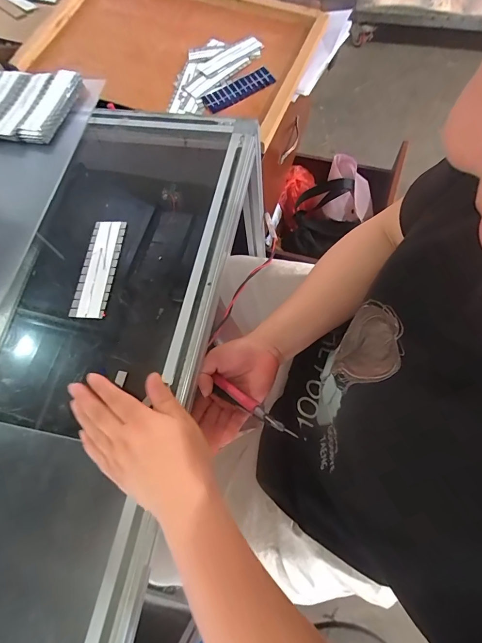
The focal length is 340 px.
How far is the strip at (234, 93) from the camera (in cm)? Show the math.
Opposite edges: (204, 107), (270, 72)
True size ≈ 12.2 cm
Apparent size = sqrt((270 - 204)^2 + (107 - 72)^2) = 75 px
Depth = focal length * true size / apparent size = 340 * 12.2 / 75 = 55.3 cm
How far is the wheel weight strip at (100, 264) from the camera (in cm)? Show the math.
Opposite edges: (110, 221), (85, 318)
True size ≈ 11.5 cm
Apparent size = sqrt((110 - 85)^2 + (318 - 221)^2) = 100 px
Depth = focal length * true size / apparent size = 340 * 11.5 / 100 = 39.1 cm
